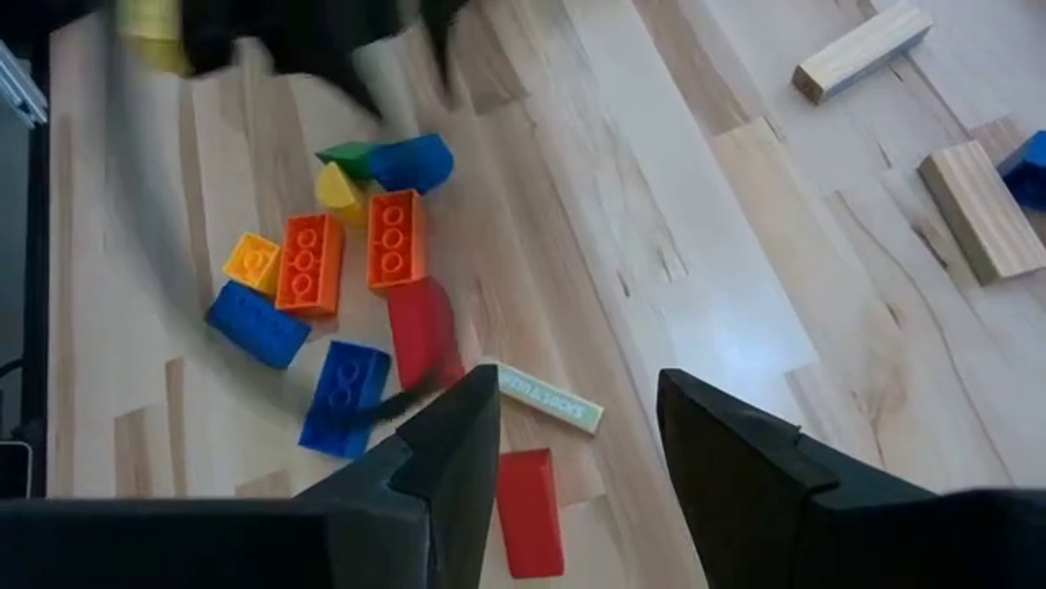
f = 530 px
With a barrier placed midway between the blue brick @ [267, 332] and the long red block @ [528, 509], which side of it in the image, left or right, would the arm reach to grab the blue brick @ [267, 332]?
Left.
If you removed whichever of the yellow block @ [252, 267] or the long red block @ [528, 509] is further left in the image, which would remain?
The long red block.
To push the blue brick @ [267, 332] off the nearer of the photo's left and right edges, which side of it do I poke, right or left?
Right.
